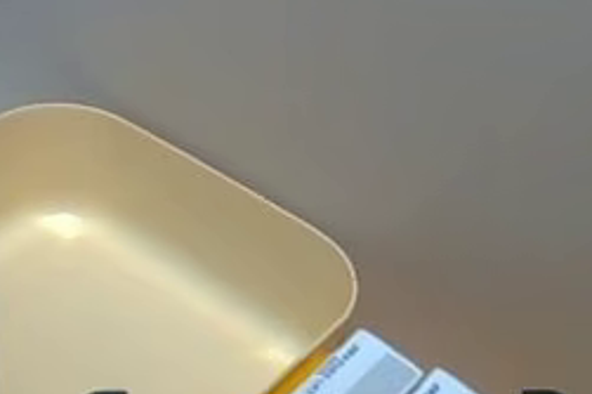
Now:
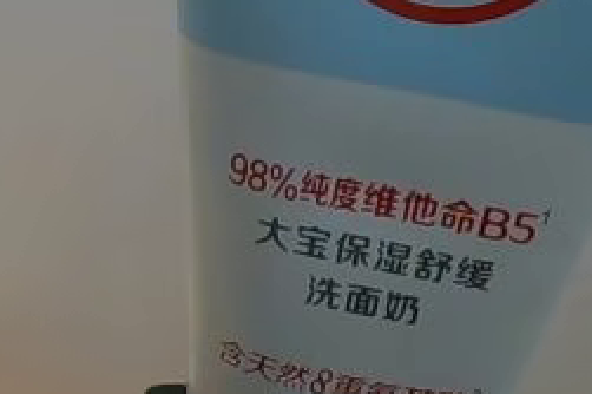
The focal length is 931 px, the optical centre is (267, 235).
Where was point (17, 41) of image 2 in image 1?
out of view
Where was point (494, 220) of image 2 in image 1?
moved
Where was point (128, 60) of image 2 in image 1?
out of view
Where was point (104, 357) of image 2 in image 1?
[550, 266]
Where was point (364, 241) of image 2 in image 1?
out of view
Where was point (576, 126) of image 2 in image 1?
moved
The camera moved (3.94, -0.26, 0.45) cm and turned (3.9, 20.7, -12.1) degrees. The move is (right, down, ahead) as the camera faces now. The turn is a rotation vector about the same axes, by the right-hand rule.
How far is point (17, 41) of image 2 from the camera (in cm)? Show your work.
Match in image 1: out of view, so can't triangulate
Estimated depth: about 40.7 cm
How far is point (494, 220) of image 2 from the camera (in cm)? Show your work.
Match in image 1: it moved, so can't triangulate
Estimated depth: about 11.5 cm
